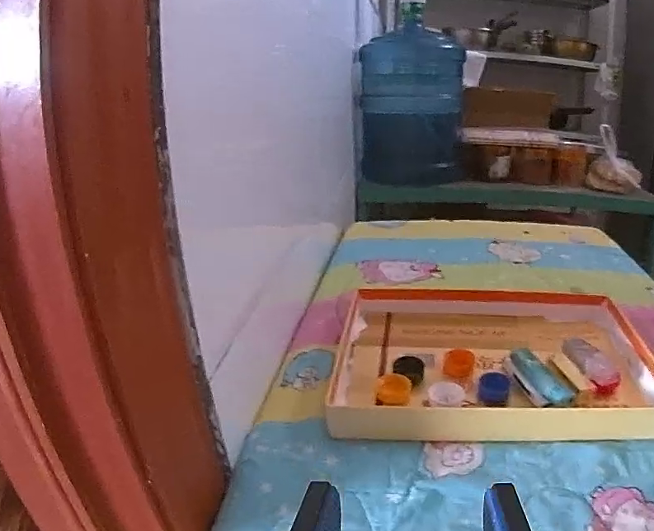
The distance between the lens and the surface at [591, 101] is 211.5 cm.
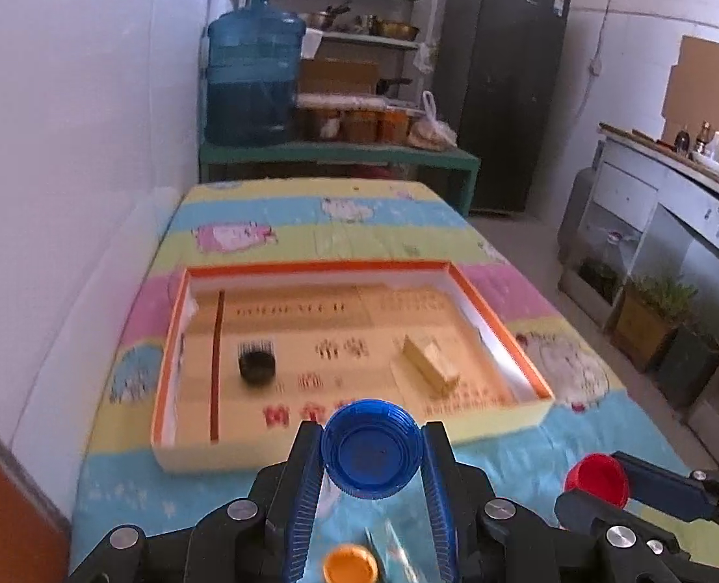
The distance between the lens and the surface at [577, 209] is 168.6 cm.
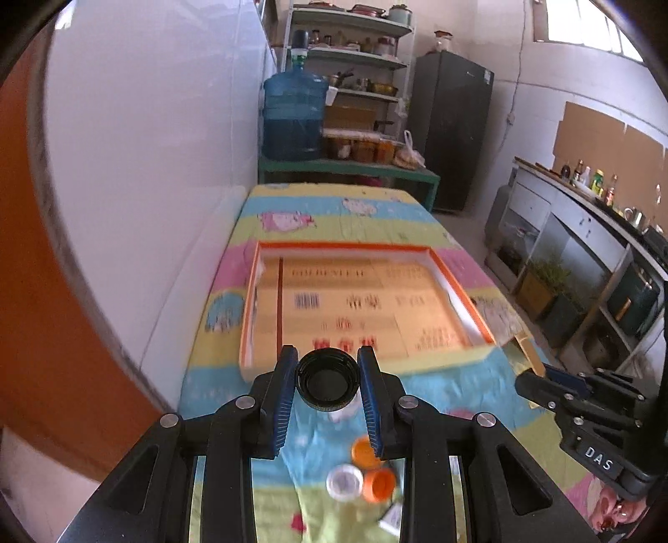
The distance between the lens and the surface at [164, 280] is 21.3 cm.
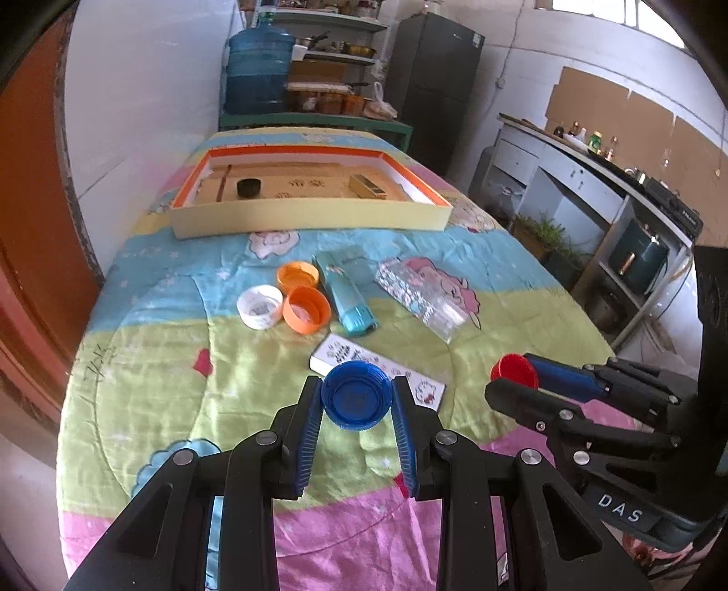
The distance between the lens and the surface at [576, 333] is 23.6 cm.
